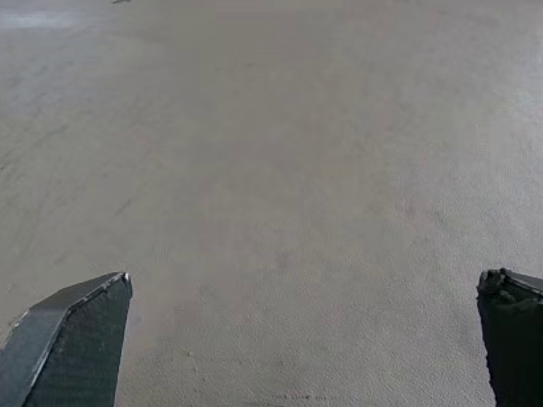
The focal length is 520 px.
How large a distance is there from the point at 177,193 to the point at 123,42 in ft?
0.321

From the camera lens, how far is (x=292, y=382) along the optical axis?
4.67 inches

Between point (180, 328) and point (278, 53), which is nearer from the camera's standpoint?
point (180, 328)

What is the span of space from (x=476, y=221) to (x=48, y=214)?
0.418 feet

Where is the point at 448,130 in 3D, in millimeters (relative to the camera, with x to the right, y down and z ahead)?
(60, -25, 180)

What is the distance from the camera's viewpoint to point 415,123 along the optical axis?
7.20 inches

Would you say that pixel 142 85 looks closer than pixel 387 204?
No

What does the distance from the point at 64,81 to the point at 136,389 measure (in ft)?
0.454

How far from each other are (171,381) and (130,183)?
7.1 centimetres

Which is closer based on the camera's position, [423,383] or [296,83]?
[423,383]

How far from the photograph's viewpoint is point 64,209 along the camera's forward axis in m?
0.159

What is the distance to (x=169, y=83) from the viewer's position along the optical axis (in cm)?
20.4

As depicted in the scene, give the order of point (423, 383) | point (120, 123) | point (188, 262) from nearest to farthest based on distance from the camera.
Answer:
point (423, 383) → point (188, 262) → point (120, 123)

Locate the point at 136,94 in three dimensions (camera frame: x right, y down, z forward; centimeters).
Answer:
(-5.1, -4.1, 20.0)

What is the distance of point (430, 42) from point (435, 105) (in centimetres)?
4.1

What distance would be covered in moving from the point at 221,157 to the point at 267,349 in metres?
0.072

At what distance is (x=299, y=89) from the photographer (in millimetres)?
199

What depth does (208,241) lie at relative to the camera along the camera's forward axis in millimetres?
149

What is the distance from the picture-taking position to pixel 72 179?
0.553 ft

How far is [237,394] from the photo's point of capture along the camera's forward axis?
0.383 ft

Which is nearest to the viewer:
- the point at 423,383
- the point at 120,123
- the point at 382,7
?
the point at 423,383

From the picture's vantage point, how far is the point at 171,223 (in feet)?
0.505

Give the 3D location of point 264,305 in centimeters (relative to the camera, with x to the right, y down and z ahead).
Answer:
(-0.1, 2.6, 13.4)
